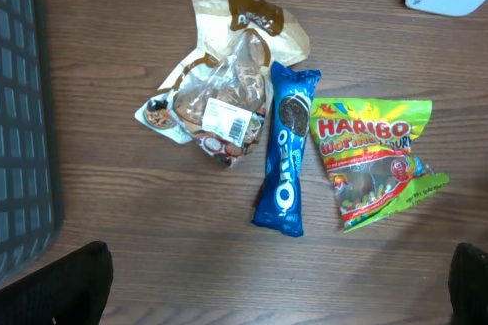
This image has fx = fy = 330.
**Question:** How far does the grey basket at (9,210) sit from the gripper fingertips, in centimetres?
**Answer:** 28.7

**Question:** How far does the blue Oreo biscuit pack at (278,214) sit from the gripper fingertips, in centimetres?
**Answer:** 26.5

